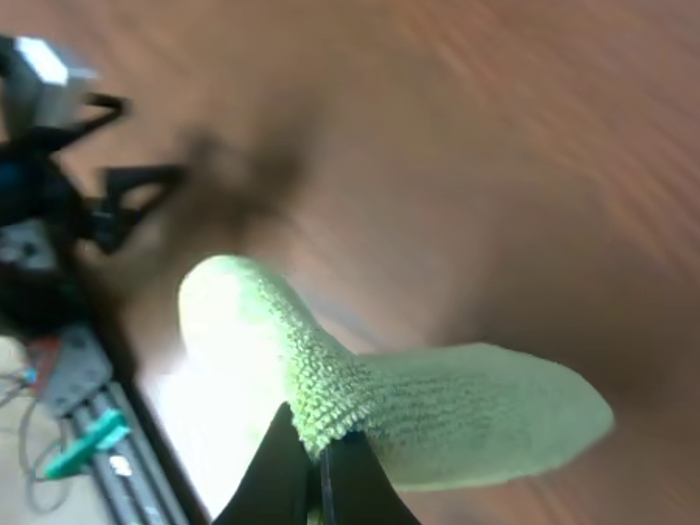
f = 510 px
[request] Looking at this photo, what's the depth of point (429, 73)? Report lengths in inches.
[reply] About 17.9 inches.
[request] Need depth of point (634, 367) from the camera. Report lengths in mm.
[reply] About 360 millimetres.
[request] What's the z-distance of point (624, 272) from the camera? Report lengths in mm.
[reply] About 377 millimetres.
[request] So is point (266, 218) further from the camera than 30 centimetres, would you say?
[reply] Yes.
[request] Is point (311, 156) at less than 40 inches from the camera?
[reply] Yes.
